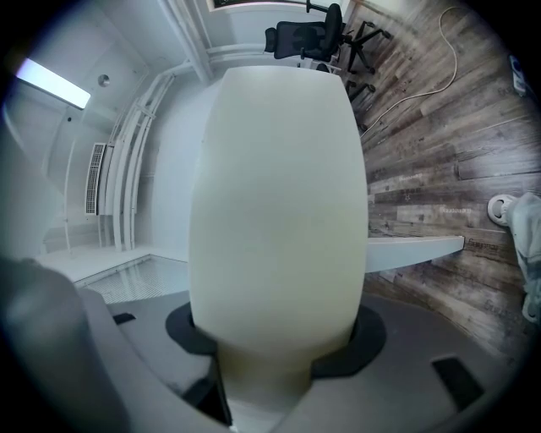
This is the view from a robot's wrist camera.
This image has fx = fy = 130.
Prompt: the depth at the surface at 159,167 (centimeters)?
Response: 148.0

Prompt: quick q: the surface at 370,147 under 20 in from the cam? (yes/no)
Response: no

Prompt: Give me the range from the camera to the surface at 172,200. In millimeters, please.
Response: 1477

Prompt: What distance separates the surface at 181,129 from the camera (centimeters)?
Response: 145.8

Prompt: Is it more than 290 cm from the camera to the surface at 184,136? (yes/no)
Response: no

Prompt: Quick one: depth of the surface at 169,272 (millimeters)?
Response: 1019

